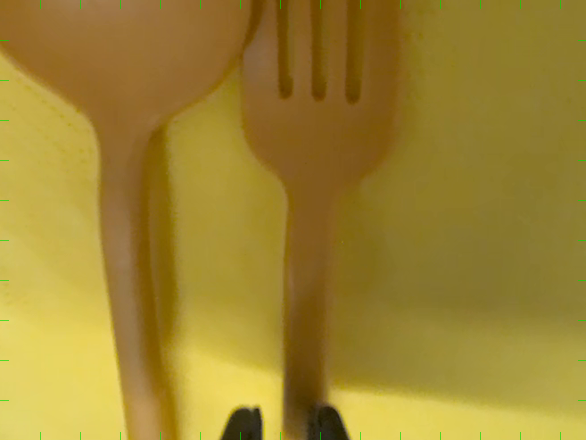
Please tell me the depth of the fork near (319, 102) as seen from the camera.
3.3 inches
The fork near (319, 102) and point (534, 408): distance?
2.4 inches
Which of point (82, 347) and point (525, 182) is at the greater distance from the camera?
Point (82, 347)
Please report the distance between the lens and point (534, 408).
4.2 inches
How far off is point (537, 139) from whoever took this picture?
3.3 inches
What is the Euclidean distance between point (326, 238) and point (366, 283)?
0.5 inches
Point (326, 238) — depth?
3.7 inches
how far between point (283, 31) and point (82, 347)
2.8 inches
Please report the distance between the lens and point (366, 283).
3.9 inches
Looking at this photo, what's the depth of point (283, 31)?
3.1 inches
